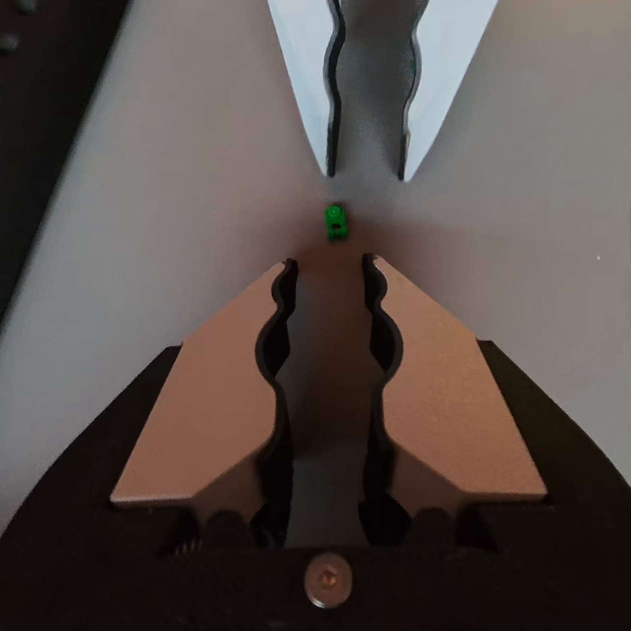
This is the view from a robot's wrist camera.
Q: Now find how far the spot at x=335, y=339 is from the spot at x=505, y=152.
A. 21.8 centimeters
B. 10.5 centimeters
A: B
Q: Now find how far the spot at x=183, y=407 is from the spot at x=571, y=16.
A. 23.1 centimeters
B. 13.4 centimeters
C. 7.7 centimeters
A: A
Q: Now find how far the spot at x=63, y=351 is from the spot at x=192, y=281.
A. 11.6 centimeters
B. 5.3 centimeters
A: B
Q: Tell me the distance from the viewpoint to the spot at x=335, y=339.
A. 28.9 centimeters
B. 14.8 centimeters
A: B
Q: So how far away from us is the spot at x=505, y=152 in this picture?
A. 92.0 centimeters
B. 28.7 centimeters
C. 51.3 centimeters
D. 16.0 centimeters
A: D
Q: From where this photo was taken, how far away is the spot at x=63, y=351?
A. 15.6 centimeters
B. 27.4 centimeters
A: A
